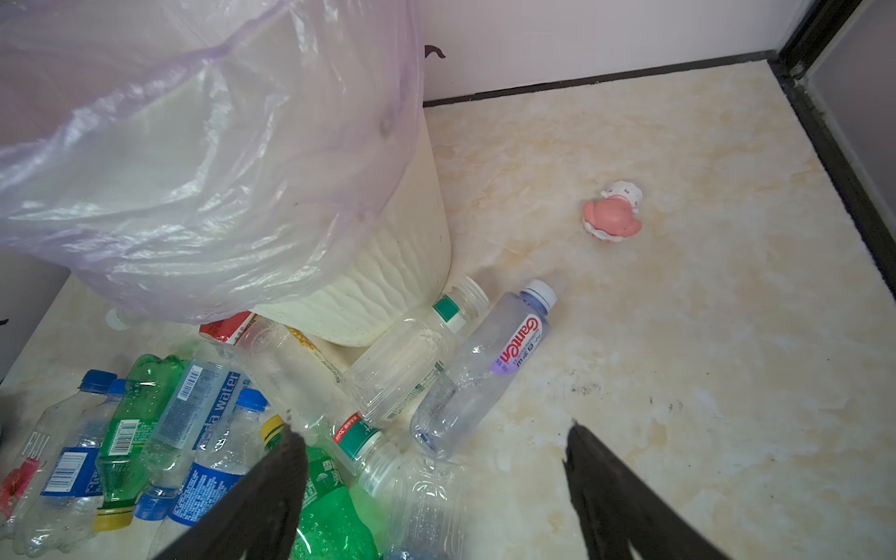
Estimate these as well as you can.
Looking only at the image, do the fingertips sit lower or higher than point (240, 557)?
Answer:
higher
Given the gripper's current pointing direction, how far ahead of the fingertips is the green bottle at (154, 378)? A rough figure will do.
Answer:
approx. 21 centimetres
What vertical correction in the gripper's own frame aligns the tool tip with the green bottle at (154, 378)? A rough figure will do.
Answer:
down by 18 centimetres
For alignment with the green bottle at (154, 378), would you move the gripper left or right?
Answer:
left
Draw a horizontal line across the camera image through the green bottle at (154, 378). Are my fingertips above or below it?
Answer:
below
